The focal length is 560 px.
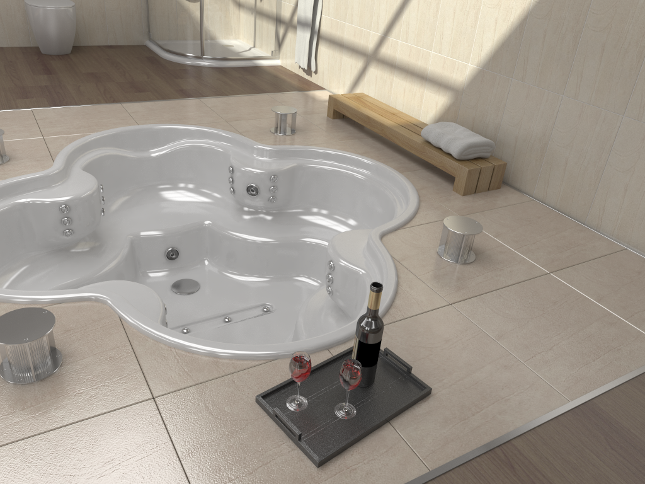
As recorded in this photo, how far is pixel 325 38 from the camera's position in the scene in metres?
4.09

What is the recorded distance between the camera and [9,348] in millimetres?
1385

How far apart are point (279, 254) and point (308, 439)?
1739 mm

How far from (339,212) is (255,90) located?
1.42 metres

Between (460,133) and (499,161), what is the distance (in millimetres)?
236

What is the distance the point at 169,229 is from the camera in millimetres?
2961

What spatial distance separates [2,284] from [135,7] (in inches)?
131

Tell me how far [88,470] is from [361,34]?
3.21 meters

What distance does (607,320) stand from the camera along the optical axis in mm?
1885

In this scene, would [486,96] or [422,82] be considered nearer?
[486,96]

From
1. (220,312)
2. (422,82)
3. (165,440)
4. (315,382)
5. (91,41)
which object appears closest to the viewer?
(165,440)

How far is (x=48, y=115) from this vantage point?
316cm

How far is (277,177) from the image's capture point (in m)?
2.91

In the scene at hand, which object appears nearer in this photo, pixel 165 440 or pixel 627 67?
pixel 165 440

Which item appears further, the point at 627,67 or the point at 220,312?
the point at 220,312

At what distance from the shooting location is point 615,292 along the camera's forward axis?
204 cm

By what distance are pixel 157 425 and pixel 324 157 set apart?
6.44 ft

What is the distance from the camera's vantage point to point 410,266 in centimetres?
208

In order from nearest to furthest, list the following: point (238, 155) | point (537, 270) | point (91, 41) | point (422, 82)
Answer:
point (537, 270), point (238, 155), point (422, 82), point (91, 41)

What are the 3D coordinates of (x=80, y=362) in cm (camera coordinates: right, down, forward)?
(-65, 32, 149)

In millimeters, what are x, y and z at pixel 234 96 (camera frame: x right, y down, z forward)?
(-605, -997, 3820)

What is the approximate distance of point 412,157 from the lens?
308 centimetres

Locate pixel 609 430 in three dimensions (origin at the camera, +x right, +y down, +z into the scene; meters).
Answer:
(0.74, 0.49, 1.45)
